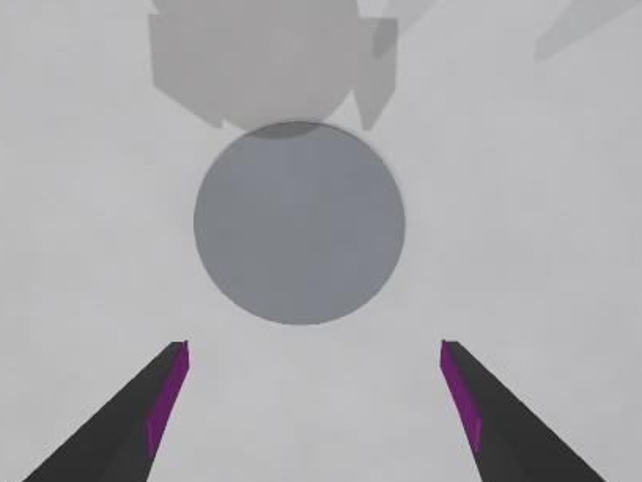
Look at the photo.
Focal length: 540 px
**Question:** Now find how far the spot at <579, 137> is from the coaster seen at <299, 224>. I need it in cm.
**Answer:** 14.2 centimeters.

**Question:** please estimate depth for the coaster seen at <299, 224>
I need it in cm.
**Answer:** 26.6 centimeters.

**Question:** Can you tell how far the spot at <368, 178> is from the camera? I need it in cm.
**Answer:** 25.9 centimeters.

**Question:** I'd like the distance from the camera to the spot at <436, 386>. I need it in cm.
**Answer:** 29.9 centimeters.

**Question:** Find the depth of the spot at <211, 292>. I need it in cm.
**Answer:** 28.2 centimeters.

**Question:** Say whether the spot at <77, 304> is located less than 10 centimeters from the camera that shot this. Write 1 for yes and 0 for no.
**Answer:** 0

